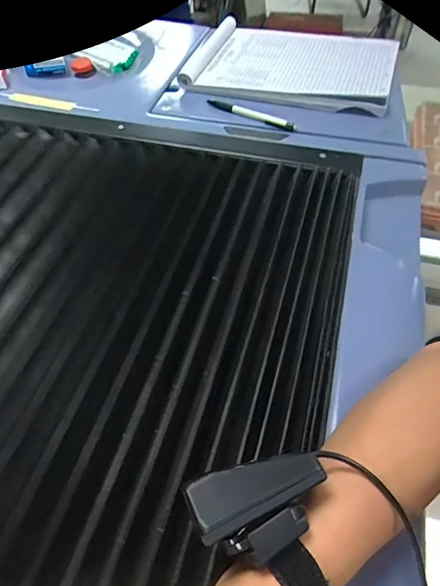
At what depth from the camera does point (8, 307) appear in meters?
0.397

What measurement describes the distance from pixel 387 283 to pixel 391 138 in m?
0.234

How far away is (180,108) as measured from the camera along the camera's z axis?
58.2 cm

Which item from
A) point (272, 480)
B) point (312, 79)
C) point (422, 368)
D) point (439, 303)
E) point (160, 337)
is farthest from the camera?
point (439, 303)

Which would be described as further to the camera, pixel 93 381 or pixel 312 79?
pixel 312 79

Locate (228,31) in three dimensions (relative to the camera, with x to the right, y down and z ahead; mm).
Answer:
(15, -450, 690)

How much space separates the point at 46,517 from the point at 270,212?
0.348m

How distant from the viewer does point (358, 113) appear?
1.789 feet

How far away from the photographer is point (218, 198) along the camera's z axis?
0.452m

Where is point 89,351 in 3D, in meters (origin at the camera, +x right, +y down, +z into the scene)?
(-0.114, 0.052, 0.351)

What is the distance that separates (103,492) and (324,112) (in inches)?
20.86

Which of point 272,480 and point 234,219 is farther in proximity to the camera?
point 234,219

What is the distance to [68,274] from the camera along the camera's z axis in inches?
16.30

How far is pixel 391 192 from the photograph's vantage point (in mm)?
475

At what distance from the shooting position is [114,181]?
48.6cm

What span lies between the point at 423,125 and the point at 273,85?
1.248 feet

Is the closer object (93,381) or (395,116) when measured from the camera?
(93,381)

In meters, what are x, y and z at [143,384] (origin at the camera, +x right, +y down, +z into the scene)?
(-0.063, 0.076, 0.331)

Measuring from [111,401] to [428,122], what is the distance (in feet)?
2.591

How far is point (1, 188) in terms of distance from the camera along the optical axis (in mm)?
487

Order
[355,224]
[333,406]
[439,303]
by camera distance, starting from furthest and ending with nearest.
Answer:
[439,303]
[355,224]
[333,406]

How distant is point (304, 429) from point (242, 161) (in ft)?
1.057

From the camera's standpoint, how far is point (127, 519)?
0.275 m
